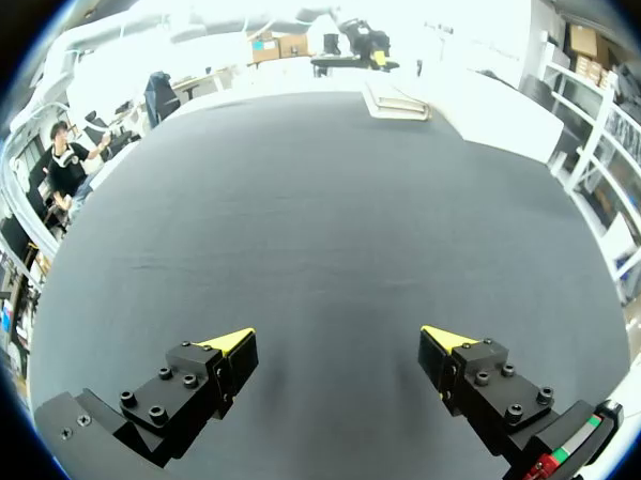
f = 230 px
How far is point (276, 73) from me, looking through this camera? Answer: 1794 mm
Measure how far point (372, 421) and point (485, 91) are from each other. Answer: 563 mm
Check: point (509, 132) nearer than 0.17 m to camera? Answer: no
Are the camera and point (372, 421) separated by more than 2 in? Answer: yes
